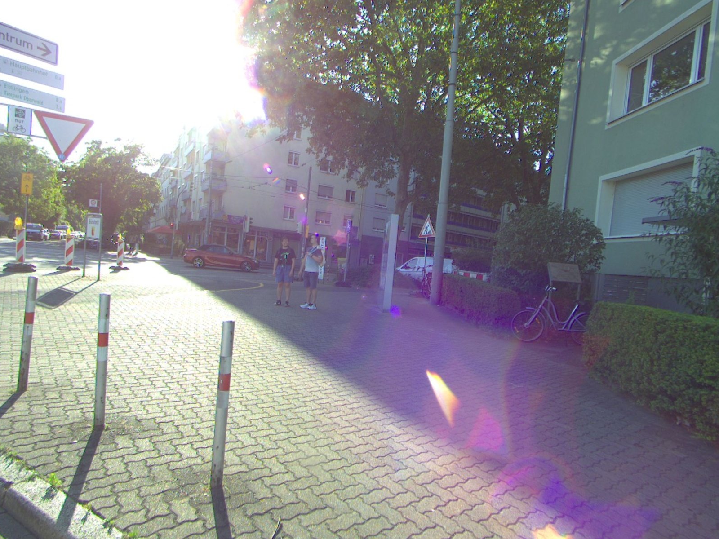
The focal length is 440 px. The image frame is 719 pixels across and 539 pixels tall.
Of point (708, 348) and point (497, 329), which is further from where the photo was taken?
point (497, 329)

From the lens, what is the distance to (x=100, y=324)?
6.87 metres

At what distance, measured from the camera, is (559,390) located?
18.1 feet

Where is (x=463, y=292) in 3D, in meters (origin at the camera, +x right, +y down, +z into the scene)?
(2.71, 0.59, 11.66)

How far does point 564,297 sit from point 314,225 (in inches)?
1505

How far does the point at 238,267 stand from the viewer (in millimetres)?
25601

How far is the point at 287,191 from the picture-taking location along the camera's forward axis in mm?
46338

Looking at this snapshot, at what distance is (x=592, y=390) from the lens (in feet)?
18.1

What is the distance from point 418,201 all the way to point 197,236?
102 feet

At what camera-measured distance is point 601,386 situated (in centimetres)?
574

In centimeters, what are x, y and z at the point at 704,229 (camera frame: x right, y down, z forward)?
(397, -44, 523)

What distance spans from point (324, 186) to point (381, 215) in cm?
827

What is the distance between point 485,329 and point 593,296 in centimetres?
223

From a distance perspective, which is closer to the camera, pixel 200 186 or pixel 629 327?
pixel 629 327

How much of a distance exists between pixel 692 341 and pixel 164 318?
7.48m

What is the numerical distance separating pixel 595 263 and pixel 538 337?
8.02 ft

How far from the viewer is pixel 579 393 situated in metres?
5.39

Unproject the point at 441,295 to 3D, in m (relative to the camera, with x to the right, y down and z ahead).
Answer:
(2.59, 0.80, 14.05)

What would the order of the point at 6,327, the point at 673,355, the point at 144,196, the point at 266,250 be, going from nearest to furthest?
the point at 673,355 → the point at 6,327 → the point at 144,196 → the point at 266,250

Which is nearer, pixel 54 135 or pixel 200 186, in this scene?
pixel 54 135

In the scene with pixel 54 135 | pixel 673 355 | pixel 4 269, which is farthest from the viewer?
pixel 4 269

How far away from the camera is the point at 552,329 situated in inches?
346

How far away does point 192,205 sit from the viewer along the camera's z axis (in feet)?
167
